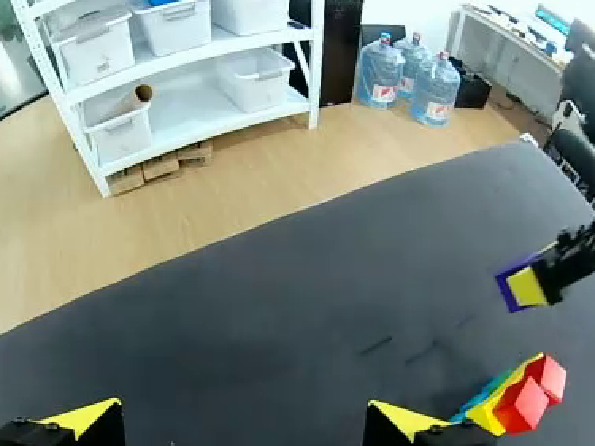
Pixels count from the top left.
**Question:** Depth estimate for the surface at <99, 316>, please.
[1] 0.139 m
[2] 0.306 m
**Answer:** 2

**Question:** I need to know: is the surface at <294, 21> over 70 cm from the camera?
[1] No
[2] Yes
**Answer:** 2

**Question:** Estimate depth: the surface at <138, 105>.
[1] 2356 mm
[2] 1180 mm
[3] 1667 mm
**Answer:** 2

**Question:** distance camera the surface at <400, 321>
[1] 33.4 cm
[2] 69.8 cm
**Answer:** 1

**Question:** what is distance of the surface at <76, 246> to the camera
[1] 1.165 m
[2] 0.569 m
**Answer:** 1

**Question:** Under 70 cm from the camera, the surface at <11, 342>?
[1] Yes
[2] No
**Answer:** 1

